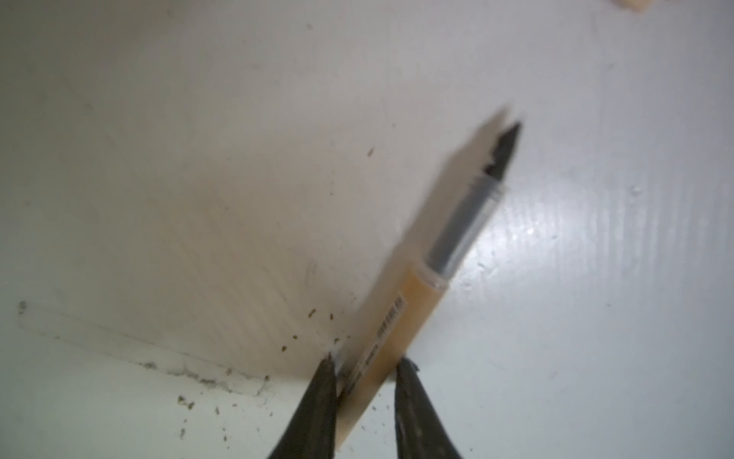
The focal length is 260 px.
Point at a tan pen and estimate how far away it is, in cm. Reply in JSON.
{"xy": [424, 285], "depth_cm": 7.2}
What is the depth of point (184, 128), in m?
0.066
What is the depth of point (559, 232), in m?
0.076
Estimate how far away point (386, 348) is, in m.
0.080
